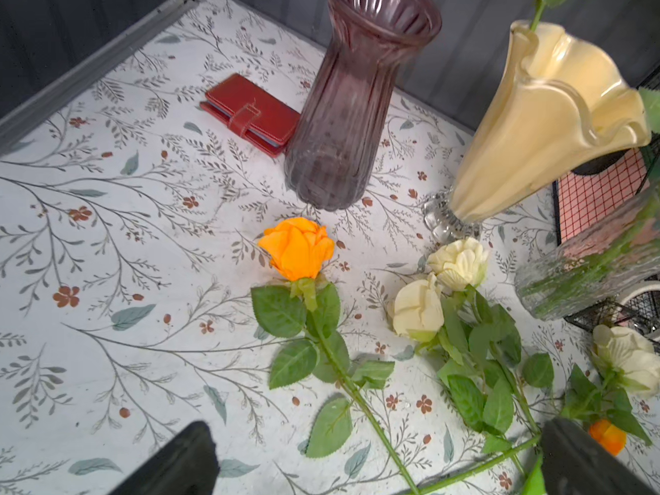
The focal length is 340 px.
How far laterally do the gripper fingers have to travel to be aligned with the orange rose @ x=300, y=246? Tell me briefly.
About 7.0 centimeters to the left, I think.
How far apart are the fingertips and the cream-yellow vase? Tell me briefly.
roughly 27.6 centimeters
Would a move to the left bring the gripper in line with the red wallet? (yes/no)
Yes.
After a 28 centimeters push forward along its pointing axis, is the end effector still shy of the red wallet? (yes/no)
Yes.
How much up or down, in tool terms, separates the jaws' aim from the red wallet? Tell me briefly.
Just 3.1 centimeters up.
if the hand moves 53 centimeters straight ahead, does it still fall short of the orange rose @ x=300, y=246
(yes/no)
No.
